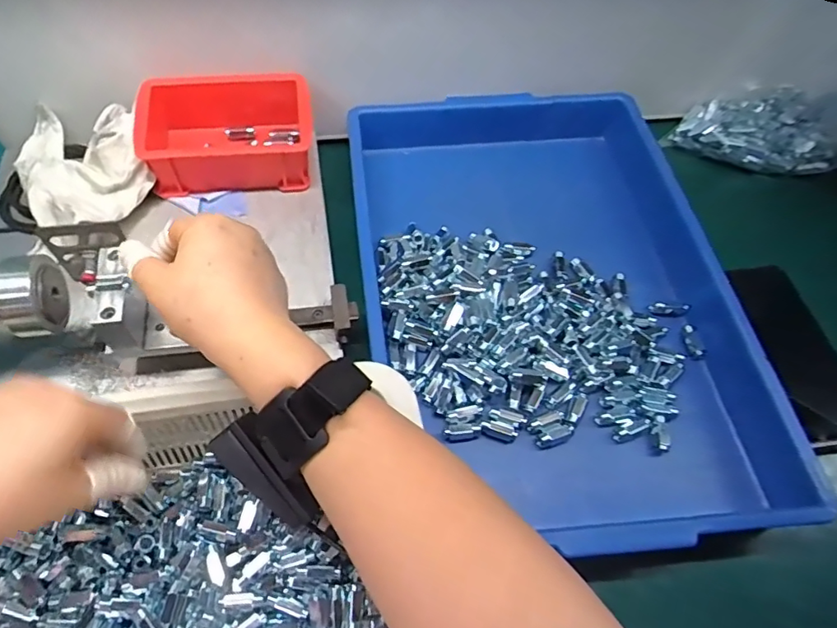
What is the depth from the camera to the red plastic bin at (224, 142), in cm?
48.3
